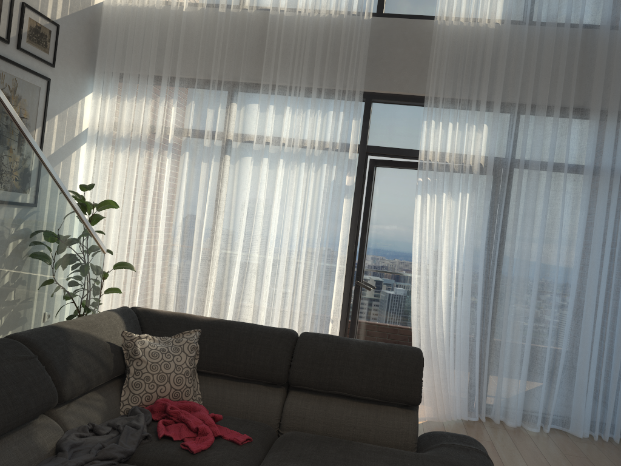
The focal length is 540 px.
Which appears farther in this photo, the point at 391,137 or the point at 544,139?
the point at 391,137

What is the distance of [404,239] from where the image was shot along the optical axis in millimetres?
4610

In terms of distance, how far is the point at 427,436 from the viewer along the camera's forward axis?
2.66m

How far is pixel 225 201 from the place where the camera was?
4.40 m

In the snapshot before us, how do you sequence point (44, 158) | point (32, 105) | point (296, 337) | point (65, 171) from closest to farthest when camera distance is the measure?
point (44, 158) < point (296, 337) < point (32, 105) < point (65, 171)

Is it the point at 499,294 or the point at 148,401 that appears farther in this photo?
the point at 499,294

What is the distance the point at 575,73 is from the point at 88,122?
3.94m

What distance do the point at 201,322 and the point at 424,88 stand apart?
8.78 ft

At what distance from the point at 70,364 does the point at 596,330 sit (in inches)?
141

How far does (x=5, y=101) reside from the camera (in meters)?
2.13

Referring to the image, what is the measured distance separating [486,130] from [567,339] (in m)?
1.69

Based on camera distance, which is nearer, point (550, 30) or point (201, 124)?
point (550, 30)

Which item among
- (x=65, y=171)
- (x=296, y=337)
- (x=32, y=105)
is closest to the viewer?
(x=296, y=337)

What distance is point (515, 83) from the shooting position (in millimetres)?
4027

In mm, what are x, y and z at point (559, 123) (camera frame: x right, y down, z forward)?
(1912, -841, 4131)

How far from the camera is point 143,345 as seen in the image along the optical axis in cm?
252

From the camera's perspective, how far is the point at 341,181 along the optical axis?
4.27 metres

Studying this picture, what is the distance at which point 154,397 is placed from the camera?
2.44 m

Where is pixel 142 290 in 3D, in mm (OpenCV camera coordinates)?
(-1399, 478, 4486)

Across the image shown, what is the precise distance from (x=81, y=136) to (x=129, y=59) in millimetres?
782

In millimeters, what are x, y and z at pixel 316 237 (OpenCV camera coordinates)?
(47, 37, 4434)

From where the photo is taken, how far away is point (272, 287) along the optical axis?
4362 millimetres

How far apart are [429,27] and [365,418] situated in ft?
10.5
